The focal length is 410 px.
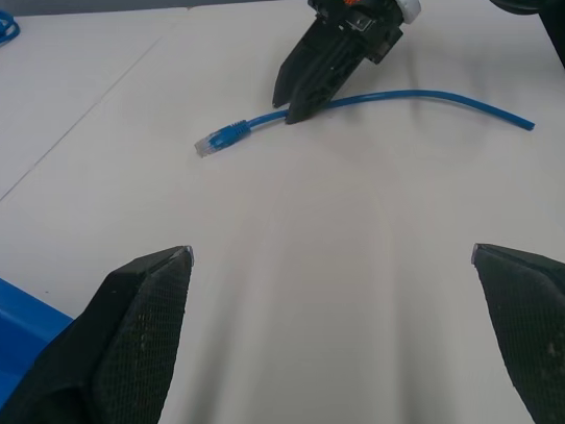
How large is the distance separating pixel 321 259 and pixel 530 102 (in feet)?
0.676

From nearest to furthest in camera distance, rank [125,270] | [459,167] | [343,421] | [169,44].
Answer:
[125,270] < [343,421] < [459,167] < [169,44]

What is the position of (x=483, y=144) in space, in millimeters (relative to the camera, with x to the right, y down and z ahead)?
(133, -45, 268)

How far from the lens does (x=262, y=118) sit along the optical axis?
0.312 m

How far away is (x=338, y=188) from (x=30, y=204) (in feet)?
0.706

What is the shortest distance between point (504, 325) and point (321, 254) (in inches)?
5.56

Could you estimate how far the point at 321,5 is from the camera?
27.5 cm

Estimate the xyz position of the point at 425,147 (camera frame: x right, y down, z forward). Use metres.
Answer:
(0.096, -0.043, 0.273)

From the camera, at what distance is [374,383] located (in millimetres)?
170

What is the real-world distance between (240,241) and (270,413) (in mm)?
99

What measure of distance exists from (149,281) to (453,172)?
8.79 inches

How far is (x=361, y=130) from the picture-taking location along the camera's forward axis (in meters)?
0.294

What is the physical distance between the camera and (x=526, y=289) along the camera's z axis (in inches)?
3.03

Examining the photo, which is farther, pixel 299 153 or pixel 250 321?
pixel 299 153

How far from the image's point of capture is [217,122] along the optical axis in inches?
12.98

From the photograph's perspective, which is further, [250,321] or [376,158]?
[376,158]

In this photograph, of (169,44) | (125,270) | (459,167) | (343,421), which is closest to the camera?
(125,270)

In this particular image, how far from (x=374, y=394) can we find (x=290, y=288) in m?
0.066

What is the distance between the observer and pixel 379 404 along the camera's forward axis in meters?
0.164

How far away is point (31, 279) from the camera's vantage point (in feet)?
0.793

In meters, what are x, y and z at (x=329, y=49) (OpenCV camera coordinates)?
(0.032, -0.110, 0.280)

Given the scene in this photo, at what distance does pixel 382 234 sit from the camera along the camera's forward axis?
228 mm

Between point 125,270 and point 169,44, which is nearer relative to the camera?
point 125,270
